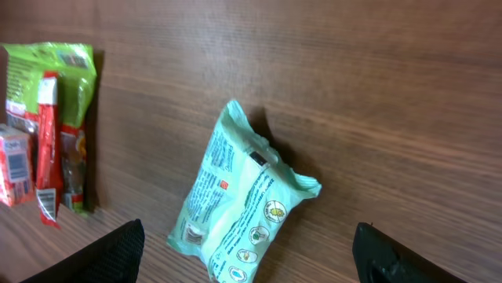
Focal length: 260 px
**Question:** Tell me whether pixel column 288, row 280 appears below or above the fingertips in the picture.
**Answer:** In the picture, pixel column 288, row 280 is below the fingertips.

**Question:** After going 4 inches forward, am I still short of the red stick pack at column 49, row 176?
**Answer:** Yep.

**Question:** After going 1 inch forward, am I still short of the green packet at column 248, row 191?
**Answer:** Yep.

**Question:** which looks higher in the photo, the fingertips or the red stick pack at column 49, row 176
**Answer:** In the photo, the red stick pack at column 49, row 176 appears higher than the fingertips.

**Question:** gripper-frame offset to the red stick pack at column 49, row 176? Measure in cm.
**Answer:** You'd move 19.3 centimetres left, 6.1 centimetres down and 13.4 centimetres forward.

